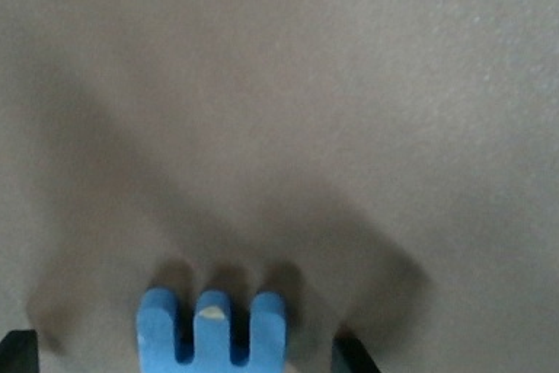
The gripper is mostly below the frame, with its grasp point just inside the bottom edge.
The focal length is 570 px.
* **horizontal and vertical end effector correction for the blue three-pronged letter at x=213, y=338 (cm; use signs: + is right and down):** (+1, -2)
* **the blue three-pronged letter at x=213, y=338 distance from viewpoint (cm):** 13
